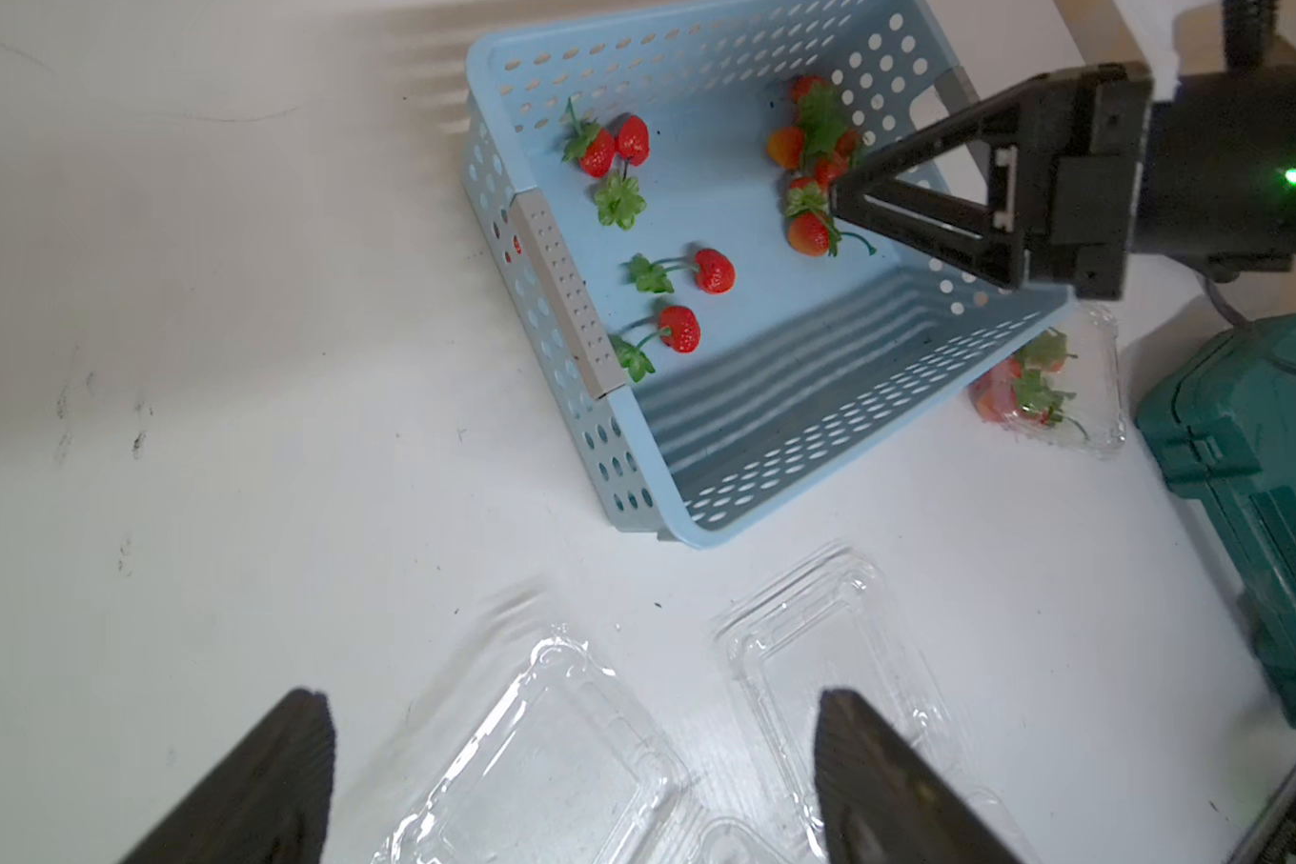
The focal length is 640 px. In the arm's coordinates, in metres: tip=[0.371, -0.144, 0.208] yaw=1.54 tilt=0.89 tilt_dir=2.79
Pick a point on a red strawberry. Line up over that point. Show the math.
Red strawberry: at (631, 134)
Where the gripper would land: (405, 654)
Offset right in the image ≈ 0.095 m
Offset up in the image ≈ 0.246 m
Image right, in the arm's axes = (cos(yaw), sin(yaw)) = (cos(1.54), sin(1.54)) = (0.031, 1.000)
Image up, in the arm's axes = (-sin(yaw), cos(yaw)) = (-1.000, 0.031)
Move = offset right × image right + offset up × image up = 0.095 × (0.031, 1.000) + 0.246 × (-1.000, 0.031) = (-0.243, 0.103) m
Goal = tip + move = (0.371, -0.144) + (-0.243, 0.103) = (0.128, -0.041) m
Length of the move = √((-0.243)² + 0.103²) = 0.264 m
Lined up to begin with (within 0.02 m)? 0.264 ≥ 0.02, so no
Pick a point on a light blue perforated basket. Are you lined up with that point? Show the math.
Light blue perforated basket: at (840, 341)
Where the gripper would land: (405, 654)
Offset right in the image ≈ 0.244 m
Offset up in the image ≈ 0.160 m
Image right, in the arm's axes = (cos(yaw), sin(yaw)) = (cos(1.54), sin(1.54)) = (0.031, 1.000)
Image up, in the arm's axes = (-sin(yaw), cos(yaw)) = (-1.000, 0.031)
Move = offset right × image right + offset up × image up = 0.244 × (0.031, 1.000) + 0.160 × (-1.000, 0.031) = (-0.152, 0.249) m
Goal = tip + move = (0.371, -0.144) + (-0.152, 0.249) = (0.219, 0.105) m
Length of the move = √((-0.152)² + 0.249²) = 0.292 m
Lined up (within 0.02 m)? 0.292 ≥ 0.02, so no
